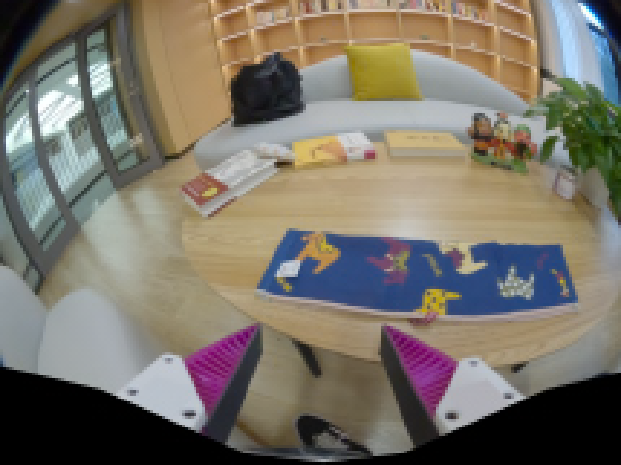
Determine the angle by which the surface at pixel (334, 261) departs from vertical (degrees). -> 90
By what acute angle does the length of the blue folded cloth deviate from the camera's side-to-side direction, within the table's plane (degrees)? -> 14
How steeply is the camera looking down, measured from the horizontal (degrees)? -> 40
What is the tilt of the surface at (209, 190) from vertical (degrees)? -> 87
